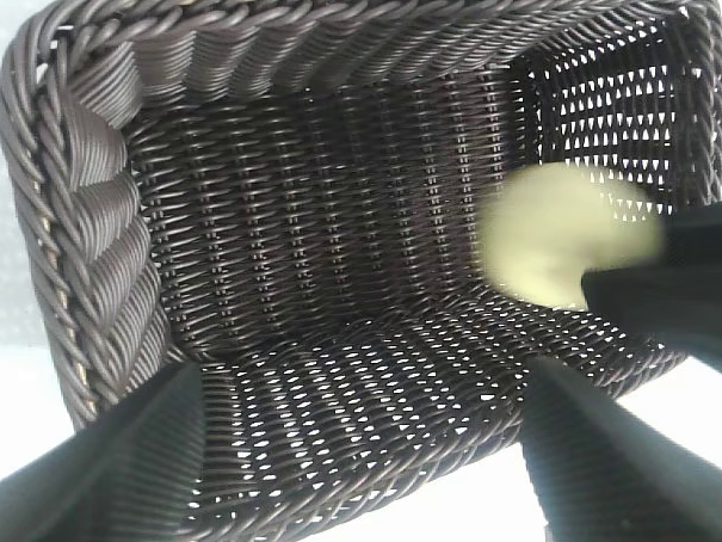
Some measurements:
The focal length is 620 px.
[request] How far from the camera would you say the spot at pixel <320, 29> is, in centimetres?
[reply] About 20.3 centimetres.
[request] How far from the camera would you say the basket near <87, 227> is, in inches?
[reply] It's roughly 7.3 inches from the lens.
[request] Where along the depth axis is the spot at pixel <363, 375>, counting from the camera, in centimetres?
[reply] About 29.3 centimetres.
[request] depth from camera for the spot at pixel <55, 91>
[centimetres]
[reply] Looks like 16.8 centimetres.
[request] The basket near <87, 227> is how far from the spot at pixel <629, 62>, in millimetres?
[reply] That's roughly 252 millimetres.
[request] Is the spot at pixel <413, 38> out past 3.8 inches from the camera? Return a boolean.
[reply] true
